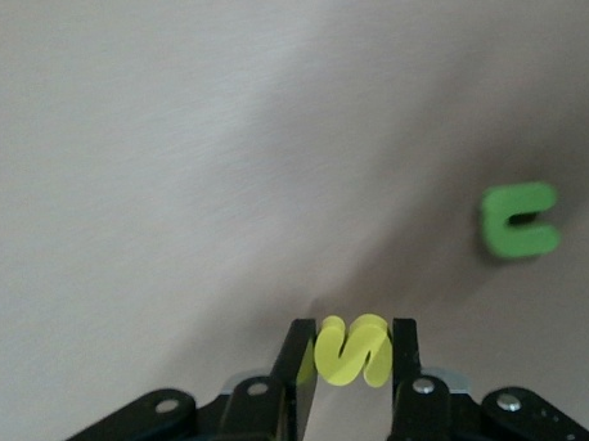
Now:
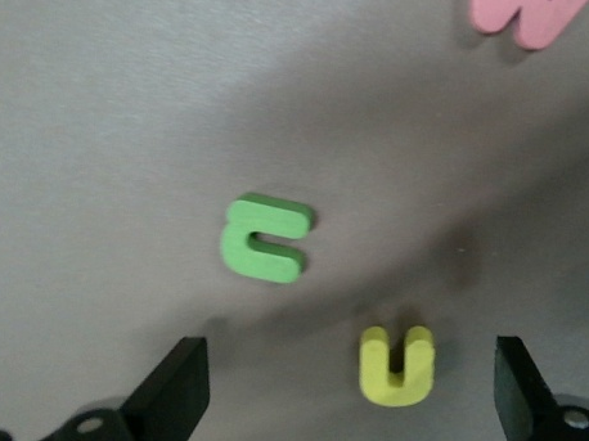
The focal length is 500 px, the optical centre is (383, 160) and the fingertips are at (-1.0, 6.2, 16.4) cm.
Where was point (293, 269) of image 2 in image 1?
[553, 236]
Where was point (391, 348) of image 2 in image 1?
out of view
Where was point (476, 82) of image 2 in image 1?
out of view
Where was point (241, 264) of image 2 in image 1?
[509, 247]
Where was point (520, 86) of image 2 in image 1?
out of view
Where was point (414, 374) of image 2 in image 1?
out of view
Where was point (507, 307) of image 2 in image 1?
out of view
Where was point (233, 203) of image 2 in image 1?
[487, 197]
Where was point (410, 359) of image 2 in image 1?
out of view
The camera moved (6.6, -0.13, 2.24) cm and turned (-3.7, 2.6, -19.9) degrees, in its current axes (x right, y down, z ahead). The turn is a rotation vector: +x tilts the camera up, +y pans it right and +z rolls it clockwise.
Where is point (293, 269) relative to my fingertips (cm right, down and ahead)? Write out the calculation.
In image 1: (553, 236)
Lens distortion: small
Corrected for the turn = (553, 236) rotated by (3.7, -2.6, 19.9) degrees = (497, 251)
Parallax in x = 497 − 293 = 204 px
Pixels from centre = 497 − 383 = 114 px
Depth = (focal length × move right − pixels from centre × move ahead) ÷ parallax = (500 × 6.6 − 114 × 2.24) ÷ 204 = (3300 − 255.36) ÷ 204 = 3044.64 ÷ 204 = 14.9 cm
Right of the camera = (x − centre x) × depth ÷ focal length = (293 − 383) × 14.9 ÷ 500 = -2.7 cm
Down from the camera = (y − centre y) × depth ÷ focal length = (269 − 160) × 14.9 ÷ 500 = 3.2 cm
Offset = (right, down, depth) − fingertips = (-2.7, 3.2, 14.9) − (-1.0, 6.2, 16.4) = (-1.7, -3.0, -1.5) cm
Would the fingertips close on that exact spot? no
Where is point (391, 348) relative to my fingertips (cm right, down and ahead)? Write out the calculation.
In image 1: out of view, so can't triangulate
Depth by eye ≈ 16.3 cm
Right of the camera = (x − centre x) × depth ÷ focal length = (391 − 383) × 16.3 ÷ 500 = 0.3 cm
Down from the camera = (y − centre y) × depth ÷ focal length = (348 − 160) × 16.3 ÷ 500 = 6.1 cm
Offset = (right, down, depth) − fingertips = (0.3, 6.1, 16.3) − (-1.0, 6.2, 16.4) = (1.3, -0.1, -0.1) cm
Would the fingertips close on that exact spot? yes
